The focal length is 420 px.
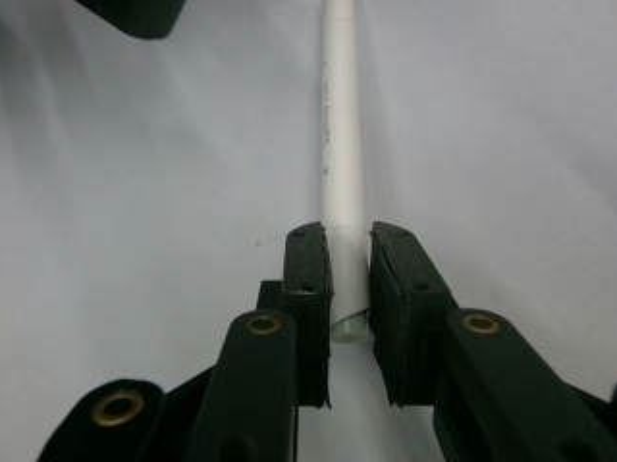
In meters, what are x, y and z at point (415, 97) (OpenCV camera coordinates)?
(0.039, -0.049, 0.152)

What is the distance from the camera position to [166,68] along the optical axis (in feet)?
0.576

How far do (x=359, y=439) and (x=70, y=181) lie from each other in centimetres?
13.4

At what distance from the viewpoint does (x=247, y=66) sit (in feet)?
0.558

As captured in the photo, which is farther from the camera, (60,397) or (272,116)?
(272,116)

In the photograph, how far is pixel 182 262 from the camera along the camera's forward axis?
13.5 cm

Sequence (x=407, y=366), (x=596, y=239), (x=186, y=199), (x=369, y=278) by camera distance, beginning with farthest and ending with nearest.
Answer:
(x=186, y=199)
(x=596, y=239)
(x=369, y=278)
(x=407, y=366)

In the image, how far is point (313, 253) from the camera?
8.4 centimetres

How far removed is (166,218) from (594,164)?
0.462 ft

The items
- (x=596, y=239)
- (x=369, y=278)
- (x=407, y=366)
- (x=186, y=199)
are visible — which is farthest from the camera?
(x=186, y=199)

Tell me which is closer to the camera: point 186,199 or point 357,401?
point 357,401

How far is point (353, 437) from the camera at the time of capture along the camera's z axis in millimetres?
107

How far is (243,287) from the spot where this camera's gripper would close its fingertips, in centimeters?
3.5

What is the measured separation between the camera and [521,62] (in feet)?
0.501

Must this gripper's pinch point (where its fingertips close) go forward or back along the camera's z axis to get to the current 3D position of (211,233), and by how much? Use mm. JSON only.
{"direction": "forward", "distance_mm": 26}

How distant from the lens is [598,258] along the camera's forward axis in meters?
0.119

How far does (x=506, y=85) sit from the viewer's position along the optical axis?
14.9 centimetres

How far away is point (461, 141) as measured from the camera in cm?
14.1

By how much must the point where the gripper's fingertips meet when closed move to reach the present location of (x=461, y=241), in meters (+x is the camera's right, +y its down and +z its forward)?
(0.037, -0.003, 0.014)

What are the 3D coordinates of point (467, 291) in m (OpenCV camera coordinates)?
(0.046, 0.017, 0.120)

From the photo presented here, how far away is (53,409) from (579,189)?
17.0 centimetres

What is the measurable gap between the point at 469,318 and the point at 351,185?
4.7 cm

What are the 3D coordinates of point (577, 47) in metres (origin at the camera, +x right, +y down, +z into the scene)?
(0.099, -0.068, 0.152)

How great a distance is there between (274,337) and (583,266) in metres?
0.100

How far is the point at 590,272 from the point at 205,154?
0.423 feet

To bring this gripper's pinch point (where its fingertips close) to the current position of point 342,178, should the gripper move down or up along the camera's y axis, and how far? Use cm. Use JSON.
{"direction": "up", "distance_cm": 2.0}
